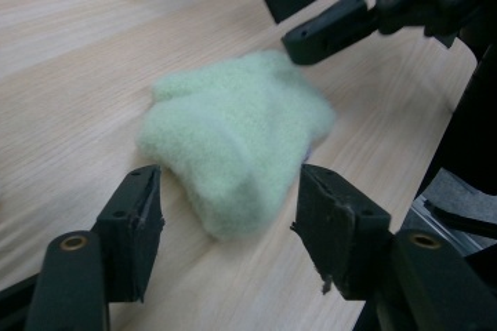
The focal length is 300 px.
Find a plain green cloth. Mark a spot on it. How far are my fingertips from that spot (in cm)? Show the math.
Where the fingertips would meet: at (232, 185), depth ≈ 11.4 cm
Plain green cloth: at (236, 119), depth ≈ 13.4 cm
Forward = object depth - fingertip depth = 13.4 - 11.4 = 2.0 cm
Right of the fingertips ≈ 0.4 cm
Down from the fingertips ≈ -2.8 cm
Distance = sqrt(forward^2 + right^2 + down^2) = sqrt(2.0^2 + 0.4^2 + (-2.8)^2) = 3.5 cm
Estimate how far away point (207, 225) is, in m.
0.12
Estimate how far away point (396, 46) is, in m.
0.27
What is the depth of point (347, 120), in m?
0.20
